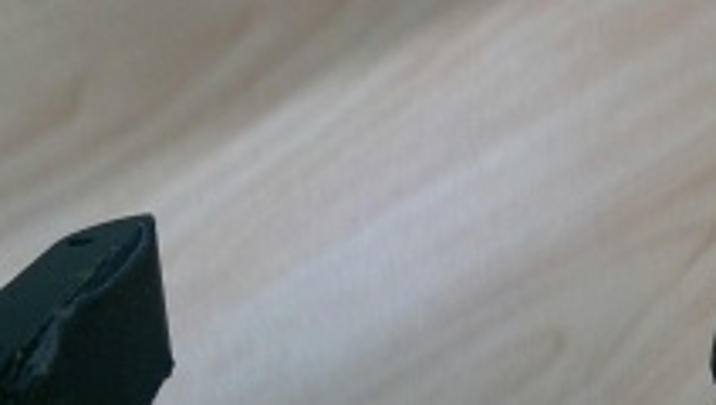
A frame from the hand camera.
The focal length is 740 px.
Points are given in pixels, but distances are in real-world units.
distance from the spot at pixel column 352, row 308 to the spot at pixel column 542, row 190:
55 mm
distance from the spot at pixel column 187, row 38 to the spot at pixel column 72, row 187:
56 mm
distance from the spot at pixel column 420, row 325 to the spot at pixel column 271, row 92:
78 mm
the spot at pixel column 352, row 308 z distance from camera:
160 mm
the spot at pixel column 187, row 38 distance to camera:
211 mm
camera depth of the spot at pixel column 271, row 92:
198 mm
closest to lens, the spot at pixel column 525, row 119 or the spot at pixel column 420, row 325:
the spot at pixel column 420, row 325
